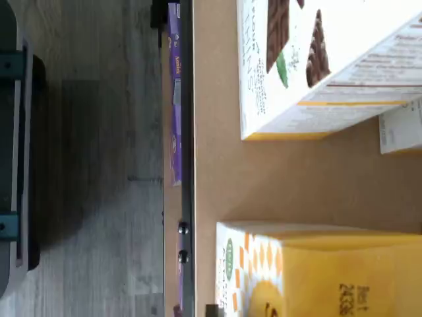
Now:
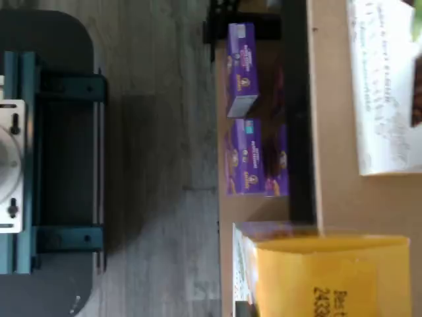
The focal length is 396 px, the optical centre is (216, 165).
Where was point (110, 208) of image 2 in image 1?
[48, 199]
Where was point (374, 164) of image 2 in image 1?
[247, 124]
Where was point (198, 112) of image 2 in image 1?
[144, 99]
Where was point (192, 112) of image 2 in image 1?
[138, 99]
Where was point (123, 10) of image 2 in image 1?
out of view
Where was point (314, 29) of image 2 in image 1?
out of view
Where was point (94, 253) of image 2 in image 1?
[13, 243]
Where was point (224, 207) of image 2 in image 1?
[168, 198]
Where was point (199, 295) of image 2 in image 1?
[143, 289]
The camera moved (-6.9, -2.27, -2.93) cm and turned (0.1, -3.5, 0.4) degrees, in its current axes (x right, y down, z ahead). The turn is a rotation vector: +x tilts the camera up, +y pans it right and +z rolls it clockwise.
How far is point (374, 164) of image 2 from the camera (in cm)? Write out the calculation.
Match in image 1: (247, 124)
Lens distortion: small
Corrected for the turn = (247, 124) rotated by (-0.1, 3.5, -0.4) degrees = (271, 124)
Parallax in x = 271 - 374 = -103 px
Pixels from centre = 271 - 216 = 55 px
Depth = (focal length × move right - pixels from centre × move ahead) / parallax = (396 × (-6.9) - 55 × (-2.93)) / (-103) = (-2732.4 - (-161.15)) / (-103) = -2571.25 / (-103) = 25.0 cm
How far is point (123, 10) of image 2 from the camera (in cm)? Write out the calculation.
Match in image 1: out of view, so can't triangulate
Depth ≈ 101.8 cm
